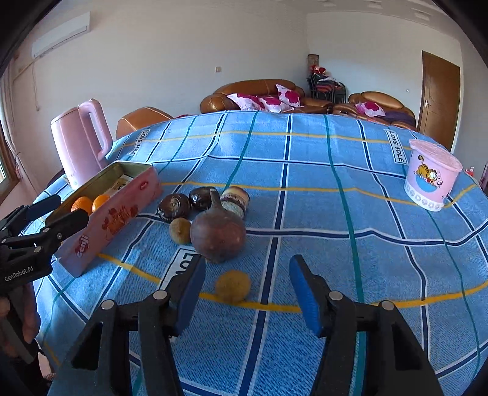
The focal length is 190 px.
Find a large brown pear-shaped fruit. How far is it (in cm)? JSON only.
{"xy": [217, 231], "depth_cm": 14.8}
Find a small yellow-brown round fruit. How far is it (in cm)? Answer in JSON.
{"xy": [232, 285], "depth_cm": 13.1}
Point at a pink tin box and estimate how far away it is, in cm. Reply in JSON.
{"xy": [126, 199], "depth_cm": 21.4}
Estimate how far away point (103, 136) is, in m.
0.338
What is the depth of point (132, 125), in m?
1.000
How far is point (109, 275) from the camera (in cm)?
15.5
